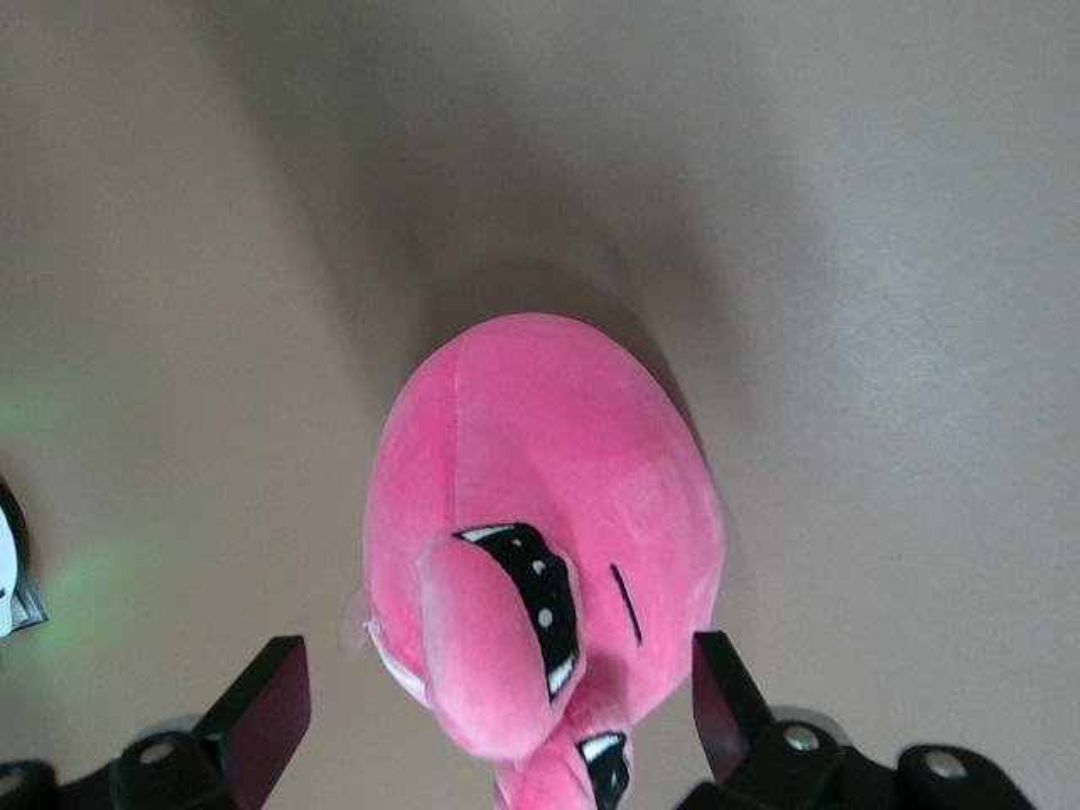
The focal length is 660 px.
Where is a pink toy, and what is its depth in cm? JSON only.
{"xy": [545, 535], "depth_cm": 19.9}
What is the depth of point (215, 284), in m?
0.392
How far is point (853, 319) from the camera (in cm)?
28.9
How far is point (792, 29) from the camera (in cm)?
27.1
